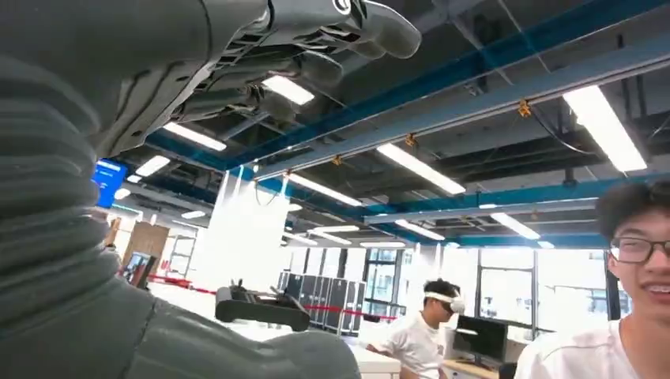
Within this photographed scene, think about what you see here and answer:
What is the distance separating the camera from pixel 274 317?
2.029ft

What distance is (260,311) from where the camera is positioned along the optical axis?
0.61 m
